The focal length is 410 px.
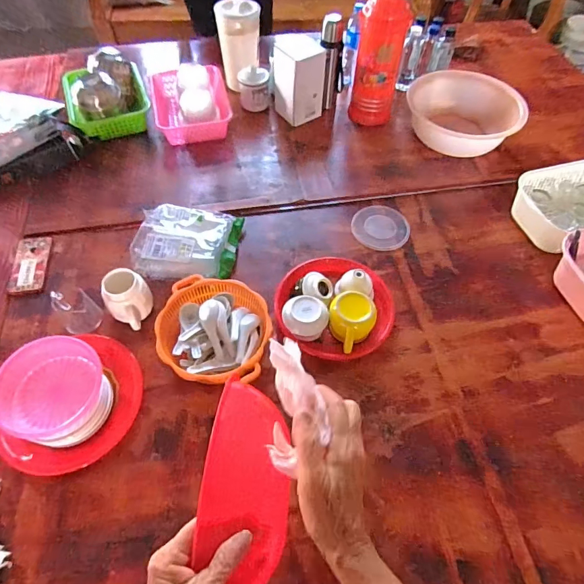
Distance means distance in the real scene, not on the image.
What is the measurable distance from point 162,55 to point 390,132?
39.72 inches

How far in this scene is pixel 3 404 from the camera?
26.96 inches

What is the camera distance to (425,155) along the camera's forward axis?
1066 millimetres

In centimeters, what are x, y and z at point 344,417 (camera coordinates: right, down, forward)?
(4.4, 10.6, 34.4)

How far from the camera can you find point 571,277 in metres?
0.873

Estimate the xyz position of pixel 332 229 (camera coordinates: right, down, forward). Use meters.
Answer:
(0.102, -0.158, 1.030)

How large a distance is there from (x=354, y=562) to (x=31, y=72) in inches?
69.03

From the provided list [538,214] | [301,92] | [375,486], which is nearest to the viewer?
[375,486]

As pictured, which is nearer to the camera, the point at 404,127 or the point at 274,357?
the point at 274,357

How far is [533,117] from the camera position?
129.4 centimetres

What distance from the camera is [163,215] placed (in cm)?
95.7

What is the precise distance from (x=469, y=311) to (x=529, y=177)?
406mm

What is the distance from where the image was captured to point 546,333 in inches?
35.16

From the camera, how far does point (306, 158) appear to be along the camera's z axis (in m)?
1.168

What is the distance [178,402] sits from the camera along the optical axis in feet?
2.485

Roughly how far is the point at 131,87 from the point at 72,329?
0.792 m

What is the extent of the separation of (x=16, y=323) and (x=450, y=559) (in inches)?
37.10

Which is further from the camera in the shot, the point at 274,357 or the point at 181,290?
the point at 181,290

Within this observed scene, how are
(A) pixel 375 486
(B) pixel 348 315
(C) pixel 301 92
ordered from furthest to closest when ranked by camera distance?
(C) pixel 301 92 → (B) pixel 348 315 → (A) pixel 375 486

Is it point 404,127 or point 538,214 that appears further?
point 404,127

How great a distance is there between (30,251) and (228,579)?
0.914 metres

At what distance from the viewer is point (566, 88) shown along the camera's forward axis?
1253 mm

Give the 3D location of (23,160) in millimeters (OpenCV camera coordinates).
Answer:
(-697, -341, 1056)
